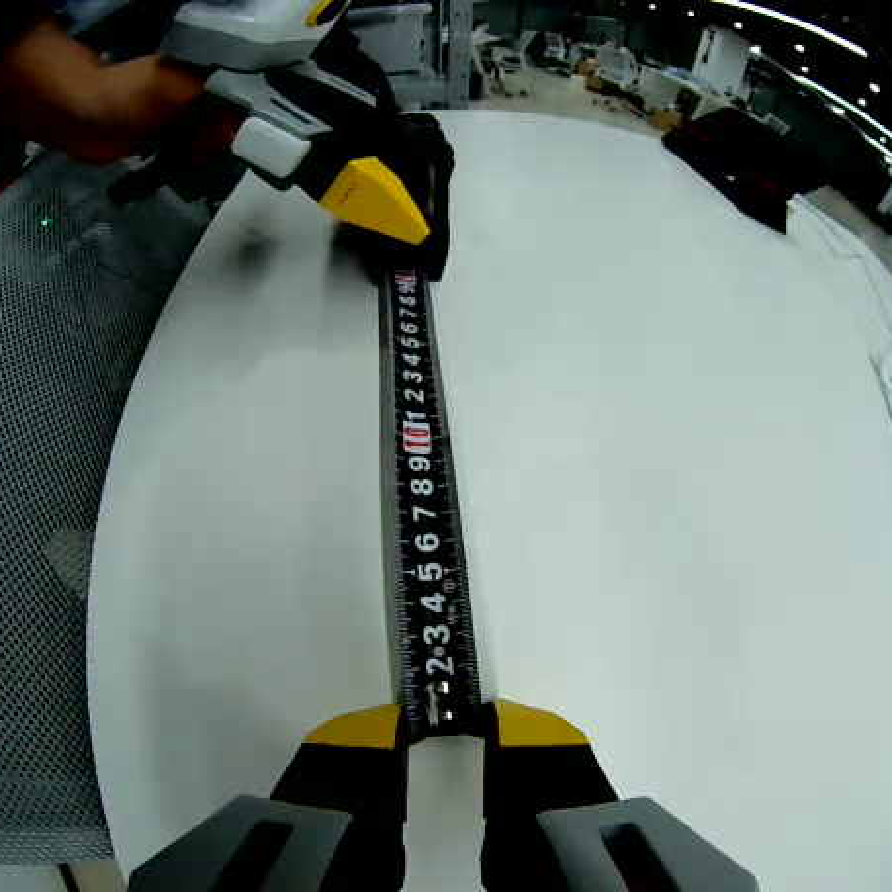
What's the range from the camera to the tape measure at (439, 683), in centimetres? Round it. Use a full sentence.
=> In camera coordinates, the tape measure at (439, 683) has a depth of 11 centimetres.
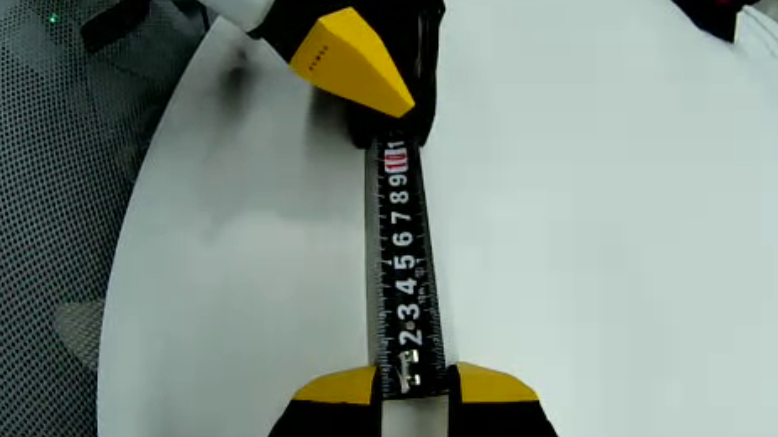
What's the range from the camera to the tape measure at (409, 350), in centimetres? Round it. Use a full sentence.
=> In camera coordinates, the tape measure at (409, 350) has a depth of 11 centimetres.
